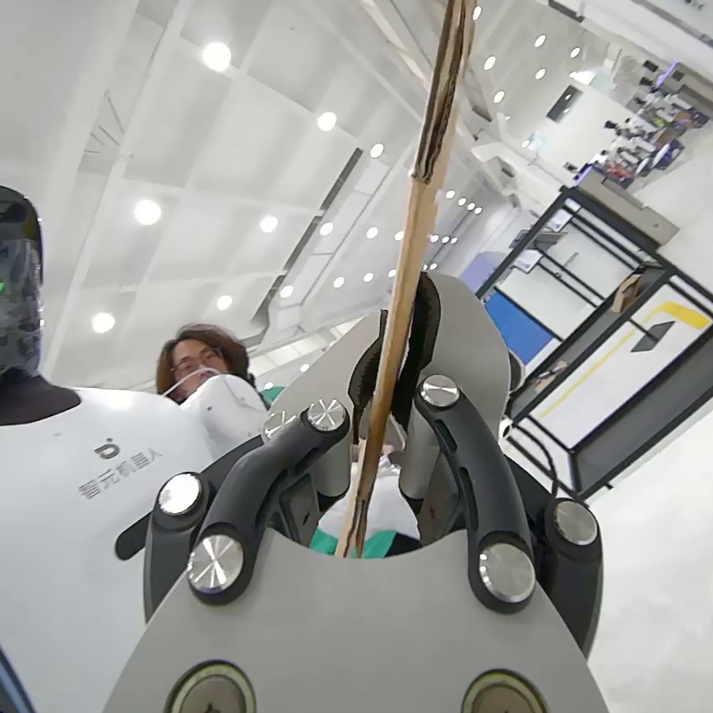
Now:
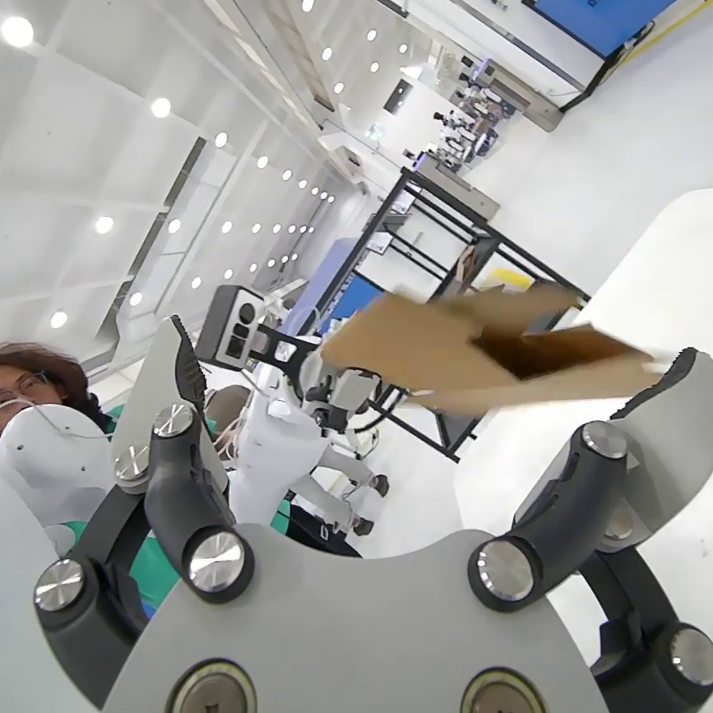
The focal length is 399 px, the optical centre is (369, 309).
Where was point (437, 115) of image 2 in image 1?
[609, 124]
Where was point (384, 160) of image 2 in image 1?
[541, 172]
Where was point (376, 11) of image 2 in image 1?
[547, 17]
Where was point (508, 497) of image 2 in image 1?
[635, 554]
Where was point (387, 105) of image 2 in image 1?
[551, 113]
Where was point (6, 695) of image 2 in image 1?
hidden
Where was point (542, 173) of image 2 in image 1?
out of view
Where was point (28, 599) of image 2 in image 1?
hidden
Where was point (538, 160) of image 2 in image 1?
out of view
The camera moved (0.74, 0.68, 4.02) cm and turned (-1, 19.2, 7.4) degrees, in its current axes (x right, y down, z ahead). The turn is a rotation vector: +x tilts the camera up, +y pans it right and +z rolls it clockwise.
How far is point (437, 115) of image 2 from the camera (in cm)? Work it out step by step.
In image 1: (609, 124)
Lens distortion: too large to triangulate
Depth by eye ≈ 531.9 cm
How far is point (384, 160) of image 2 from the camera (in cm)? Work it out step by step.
In image 1: (541, 172)
Lens distortion: too large to triangulate
Depth by eye ≈ 567.6 cm
